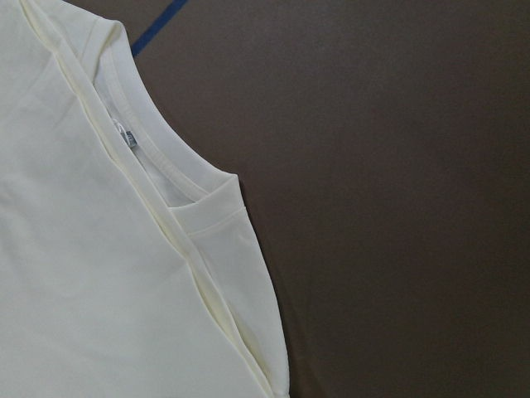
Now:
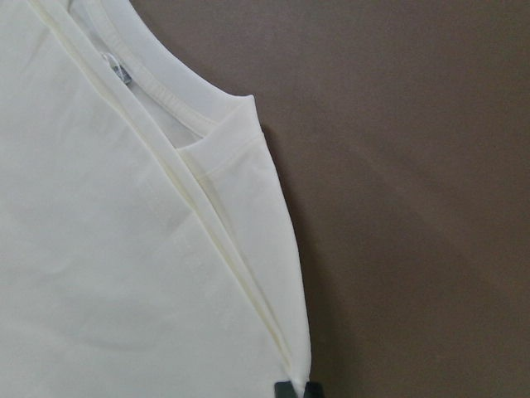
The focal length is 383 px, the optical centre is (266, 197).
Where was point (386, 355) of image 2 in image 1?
out of view
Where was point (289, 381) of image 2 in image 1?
out of view
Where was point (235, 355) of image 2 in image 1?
out of view
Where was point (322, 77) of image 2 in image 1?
[347, 185]
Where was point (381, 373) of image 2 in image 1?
out of view
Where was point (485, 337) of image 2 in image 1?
out of view
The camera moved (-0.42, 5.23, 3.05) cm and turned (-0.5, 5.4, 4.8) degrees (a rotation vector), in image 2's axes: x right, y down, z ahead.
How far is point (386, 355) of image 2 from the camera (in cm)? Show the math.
Same point in image 1: out of view, so can't triangulate
Depth ~ 19.2 cm
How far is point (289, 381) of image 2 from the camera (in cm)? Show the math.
Same point in image 1: out of view, so can't triangulate
Depth ~ 15.4 cm
